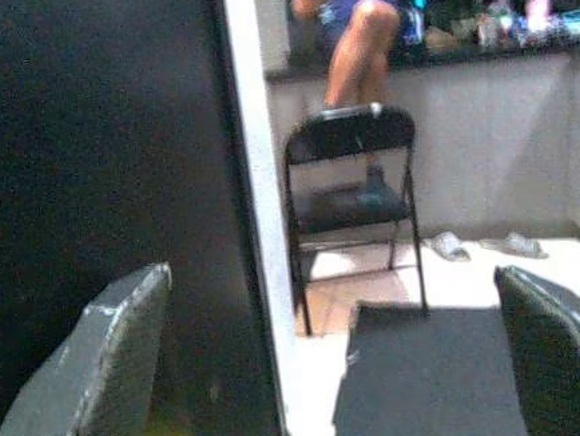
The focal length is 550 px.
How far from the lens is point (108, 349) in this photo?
7.7 cm

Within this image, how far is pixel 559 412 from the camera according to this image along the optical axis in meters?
0.09

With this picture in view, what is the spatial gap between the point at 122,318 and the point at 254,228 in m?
0.95

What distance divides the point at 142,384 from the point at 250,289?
38.27 inches

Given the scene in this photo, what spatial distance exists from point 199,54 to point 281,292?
541 millimetres

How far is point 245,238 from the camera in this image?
1.03 meters

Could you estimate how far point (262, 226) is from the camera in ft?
3.56

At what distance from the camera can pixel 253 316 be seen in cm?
106.4

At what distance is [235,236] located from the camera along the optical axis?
1.00 m

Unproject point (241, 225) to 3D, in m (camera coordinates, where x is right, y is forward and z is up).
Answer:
(-0.090, 1.017, -0.014)

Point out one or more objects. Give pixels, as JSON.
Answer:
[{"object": "folding chair", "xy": [353, 178]}]

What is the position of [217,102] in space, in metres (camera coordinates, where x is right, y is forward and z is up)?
(-0.126, 0.947, 0.201)

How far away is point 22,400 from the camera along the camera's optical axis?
0.07 meters

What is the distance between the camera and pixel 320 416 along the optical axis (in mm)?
1324
